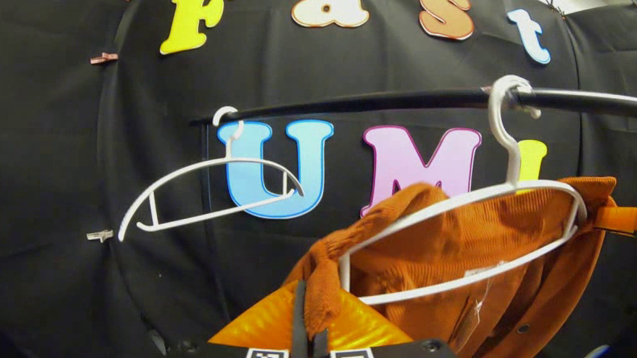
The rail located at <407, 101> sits 0.208 m from the camera.
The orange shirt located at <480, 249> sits 0.189 m from the camera.
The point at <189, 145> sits 0.731 m from the camera.
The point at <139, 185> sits 0.748 m from the camera.
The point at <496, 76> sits 0.654 m from the camera.
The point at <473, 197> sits 0.158 m from the camera.
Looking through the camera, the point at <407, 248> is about 0.187 m away.
